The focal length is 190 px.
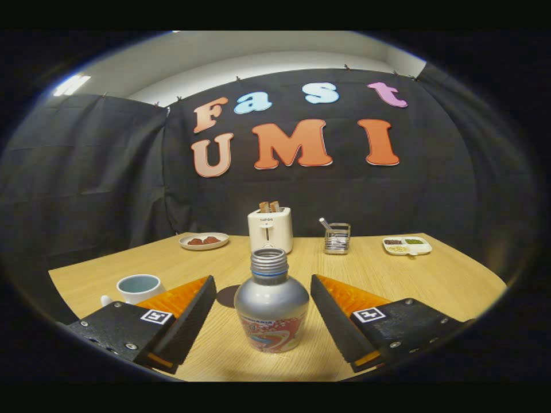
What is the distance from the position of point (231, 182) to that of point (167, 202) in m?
0.44

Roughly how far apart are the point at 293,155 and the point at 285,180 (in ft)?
0.52

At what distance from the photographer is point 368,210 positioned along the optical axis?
86.1 cm

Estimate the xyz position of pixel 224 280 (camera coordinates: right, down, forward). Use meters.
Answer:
(-0.119, 0.200, 0.401)

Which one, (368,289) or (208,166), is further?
(208,166)

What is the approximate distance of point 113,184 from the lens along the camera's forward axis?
72.9cm

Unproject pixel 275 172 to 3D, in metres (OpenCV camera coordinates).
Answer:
(0.001, -0.202, 0.957)

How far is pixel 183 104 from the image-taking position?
3.401 ft

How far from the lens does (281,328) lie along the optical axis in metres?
0.15

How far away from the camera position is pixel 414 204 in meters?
0.78

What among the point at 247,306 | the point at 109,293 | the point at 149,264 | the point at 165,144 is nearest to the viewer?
the point at 247,306

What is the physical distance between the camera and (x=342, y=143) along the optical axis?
2.755 ft

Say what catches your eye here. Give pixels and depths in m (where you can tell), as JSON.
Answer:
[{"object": "table", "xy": [431, 275]}, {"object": "cup", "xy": [138, 288], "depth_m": 0.220}, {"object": "bottle", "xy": [272, 304], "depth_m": 0.144}, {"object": "dark coaster", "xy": [228, 296], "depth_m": 0.323}]

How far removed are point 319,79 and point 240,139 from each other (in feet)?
2.04

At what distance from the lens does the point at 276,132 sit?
91.6 centimetres

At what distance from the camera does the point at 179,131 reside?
1.04 m

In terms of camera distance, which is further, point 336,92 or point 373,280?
point 336,92

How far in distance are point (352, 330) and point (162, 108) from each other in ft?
5.17
